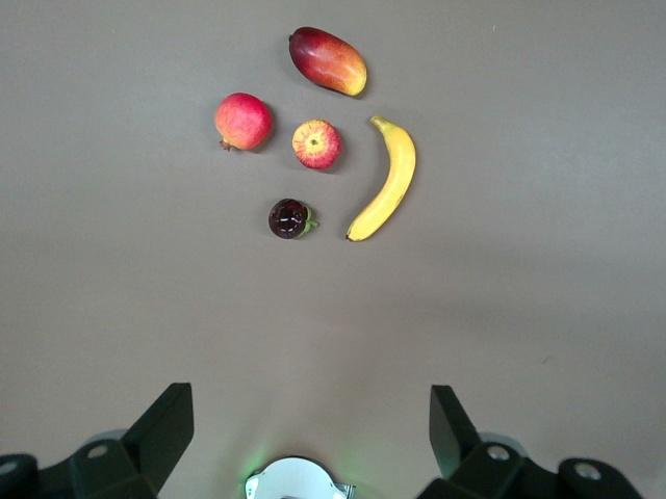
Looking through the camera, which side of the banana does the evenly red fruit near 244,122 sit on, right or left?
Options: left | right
left
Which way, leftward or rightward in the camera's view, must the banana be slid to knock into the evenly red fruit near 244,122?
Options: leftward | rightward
leftward
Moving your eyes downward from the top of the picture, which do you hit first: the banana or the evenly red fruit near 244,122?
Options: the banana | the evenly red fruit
the evenly red fruit
